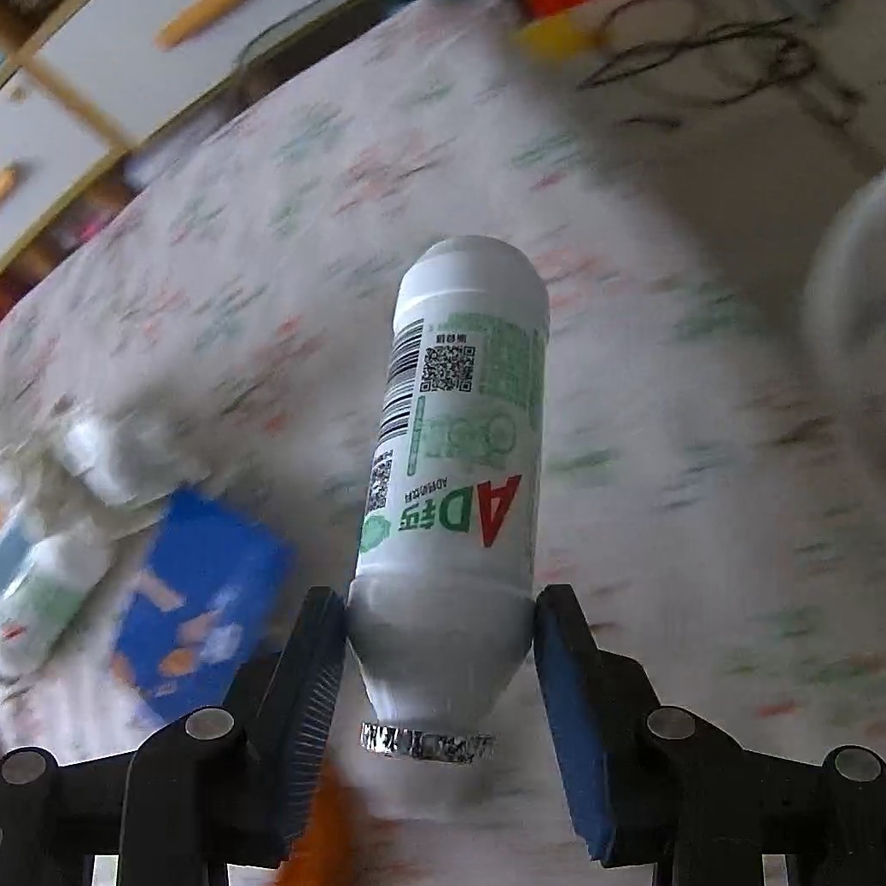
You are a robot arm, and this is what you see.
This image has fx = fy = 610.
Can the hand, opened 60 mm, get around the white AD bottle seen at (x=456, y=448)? Yes
